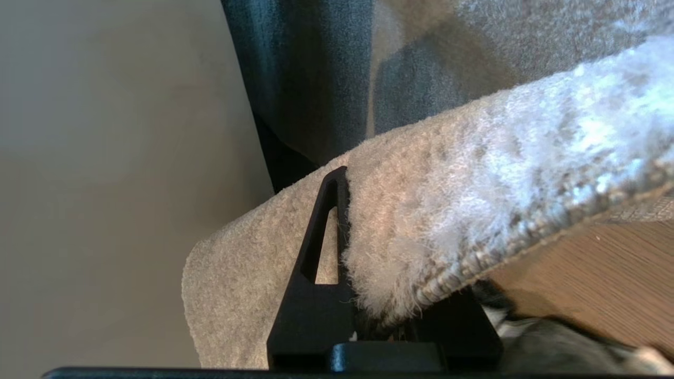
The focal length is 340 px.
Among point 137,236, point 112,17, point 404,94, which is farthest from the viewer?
point 404,94

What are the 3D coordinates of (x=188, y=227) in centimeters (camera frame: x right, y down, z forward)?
(-11.7, 2.8, 26.4)

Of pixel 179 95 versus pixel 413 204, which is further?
pixel 179 95

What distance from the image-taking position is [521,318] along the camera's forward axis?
1.251 feet

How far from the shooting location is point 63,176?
0.184 meters

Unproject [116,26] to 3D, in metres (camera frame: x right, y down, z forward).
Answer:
(-0.113, -0.084, 0.171)

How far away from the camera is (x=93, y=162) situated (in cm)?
19.2

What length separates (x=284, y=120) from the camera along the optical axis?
53.6 cm

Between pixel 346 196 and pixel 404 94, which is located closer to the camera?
pixel 346 196

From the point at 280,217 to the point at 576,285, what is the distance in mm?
294

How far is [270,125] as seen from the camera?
1.908 ft

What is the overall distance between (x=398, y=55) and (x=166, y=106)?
0.193m

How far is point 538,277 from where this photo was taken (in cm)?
34.0

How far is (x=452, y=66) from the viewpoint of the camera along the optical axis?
0.857 ft

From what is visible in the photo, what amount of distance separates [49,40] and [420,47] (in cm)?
23.7

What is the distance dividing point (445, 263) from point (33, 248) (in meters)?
0.224

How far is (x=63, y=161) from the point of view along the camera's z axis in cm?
18.1

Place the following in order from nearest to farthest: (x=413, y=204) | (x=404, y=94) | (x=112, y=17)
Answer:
(x=413, y=204)
(x=112, y=17)
(x=404, y=94)

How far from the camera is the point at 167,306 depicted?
28.4 cm

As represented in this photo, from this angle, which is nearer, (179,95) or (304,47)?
(179,95)

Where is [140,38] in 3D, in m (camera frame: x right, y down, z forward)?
(-0.107, -0.083, 0.182)

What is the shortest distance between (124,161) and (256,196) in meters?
0.122

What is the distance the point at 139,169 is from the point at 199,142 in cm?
4.3
